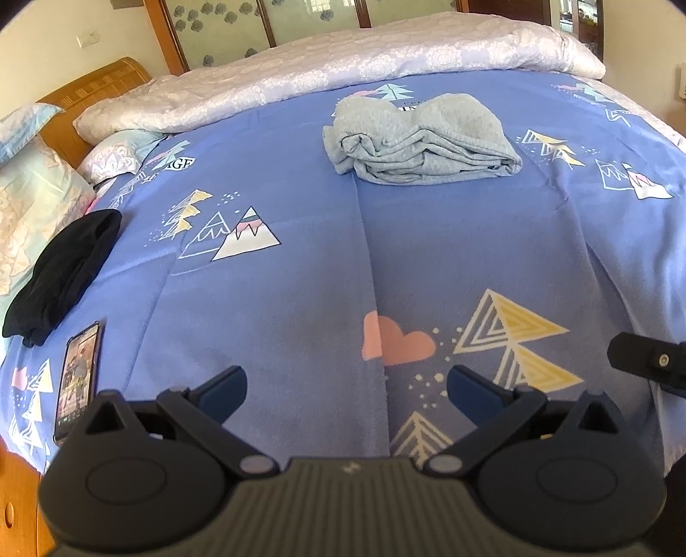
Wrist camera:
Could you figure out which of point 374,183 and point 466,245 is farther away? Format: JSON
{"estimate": "point 374,183"}
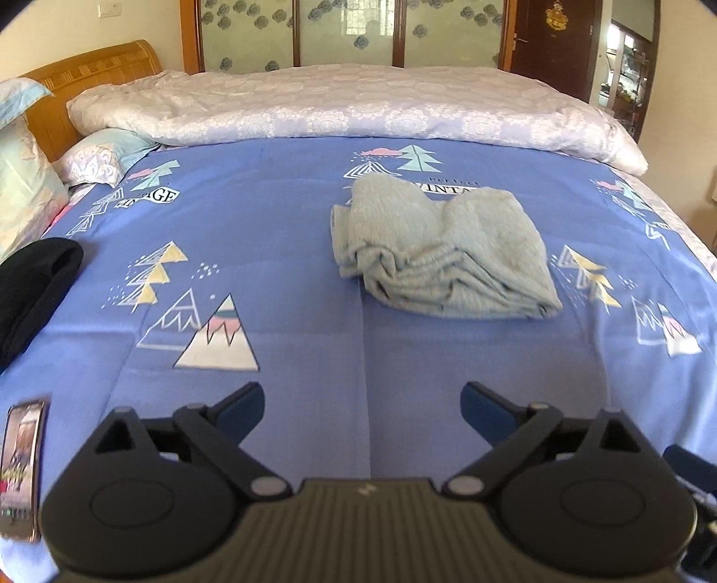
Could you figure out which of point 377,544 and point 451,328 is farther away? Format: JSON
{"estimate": "point 451,328"}
